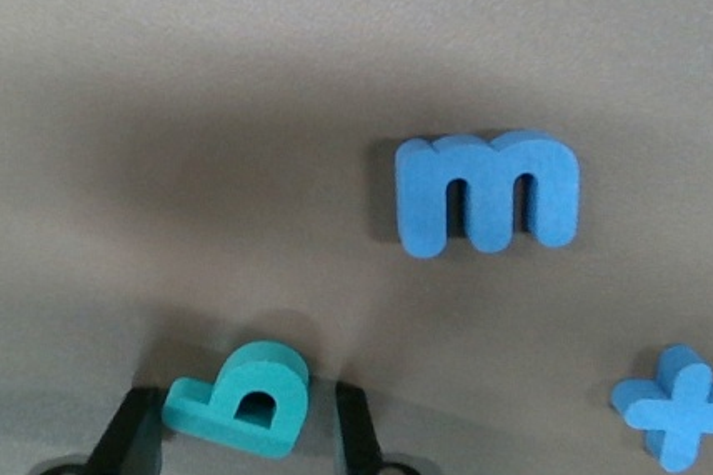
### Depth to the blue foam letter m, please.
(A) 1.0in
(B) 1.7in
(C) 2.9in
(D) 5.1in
(D)

